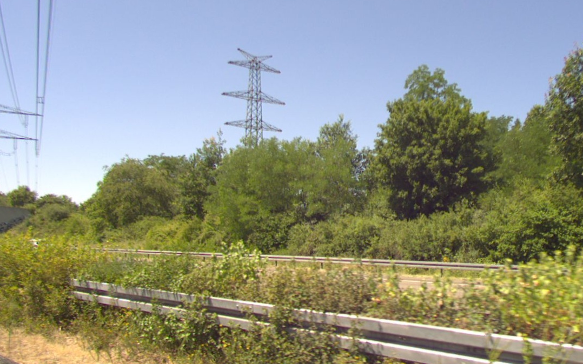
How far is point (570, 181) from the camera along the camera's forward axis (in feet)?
86.4

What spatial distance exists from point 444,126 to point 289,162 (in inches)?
589

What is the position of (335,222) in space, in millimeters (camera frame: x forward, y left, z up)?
(36757, -3032, -2668)

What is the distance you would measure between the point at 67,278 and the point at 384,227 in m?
25.2

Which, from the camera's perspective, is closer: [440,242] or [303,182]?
[440,242]

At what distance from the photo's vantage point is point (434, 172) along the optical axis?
3130 centimetres

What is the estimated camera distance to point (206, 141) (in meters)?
53.8

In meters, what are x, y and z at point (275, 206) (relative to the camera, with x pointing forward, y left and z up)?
(42.21, 1.15, -1.86)

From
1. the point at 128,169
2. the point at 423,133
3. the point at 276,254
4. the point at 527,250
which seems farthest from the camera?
the point at 128,169

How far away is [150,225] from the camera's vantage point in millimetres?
64054

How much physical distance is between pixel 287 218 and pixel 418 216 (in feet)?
38.7

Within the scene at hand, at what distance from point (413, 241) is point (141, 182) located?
47.3 meters

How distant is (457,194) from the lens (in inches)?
1278

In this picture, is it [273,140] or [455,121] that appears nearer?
[455,121]

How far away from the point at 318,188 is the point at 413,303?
78.5 feet

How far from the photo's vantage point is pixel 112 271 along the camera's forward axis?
26.6 ft

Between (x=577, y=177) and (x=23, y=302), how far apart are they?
26848 mm

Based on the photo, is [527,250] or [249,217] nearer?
[527,250]

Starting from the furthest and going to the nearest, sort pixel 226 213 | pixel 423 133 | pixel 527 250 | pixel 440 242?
pixel 226 213 > pixel 423 133 > pixel 440 242 > pixel 527 250

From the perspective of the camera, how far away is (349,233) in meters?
32.9

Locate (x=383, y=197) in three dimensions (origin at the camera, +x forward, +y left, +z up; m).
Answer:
(37.44, -6.48, -1.06)

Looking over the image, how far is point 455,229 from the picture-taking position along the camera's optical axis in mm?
28071

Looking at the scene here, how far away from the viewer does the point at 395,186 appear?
111 feet
